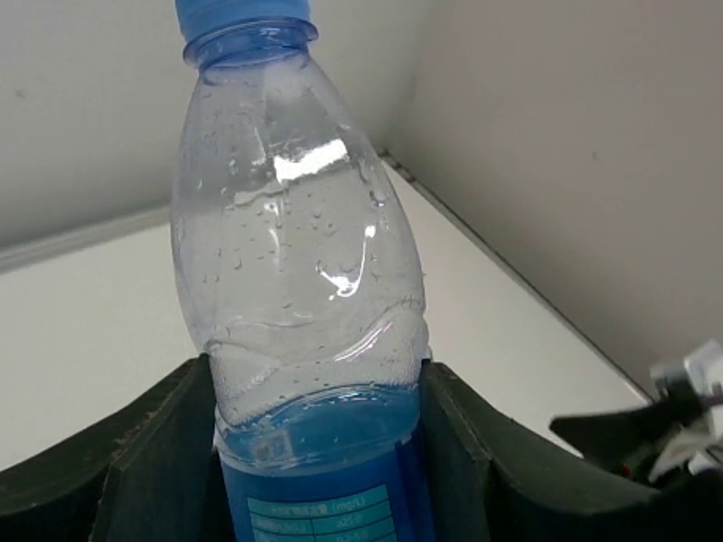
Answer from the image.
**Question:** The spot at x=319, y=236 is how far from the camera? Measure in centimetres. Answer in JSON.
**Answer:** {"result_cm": 13.0}

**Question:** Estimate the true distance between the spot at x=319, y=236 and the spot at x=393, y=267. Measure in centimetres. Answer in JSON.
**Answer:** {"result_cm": 1.9}

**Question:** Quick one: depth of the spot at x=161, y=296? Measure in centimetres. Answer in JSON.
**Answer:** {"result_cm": 58.4}

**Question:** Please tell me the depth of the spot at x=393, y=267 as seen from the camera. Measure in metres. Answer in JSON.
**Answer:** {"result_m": 0.137}

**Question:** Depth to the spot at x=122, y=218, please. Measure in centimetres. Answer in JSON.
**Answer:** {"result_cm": 64.1}

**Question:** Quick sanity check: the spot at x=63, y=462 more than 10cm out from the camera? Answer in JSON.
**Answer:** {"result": false}

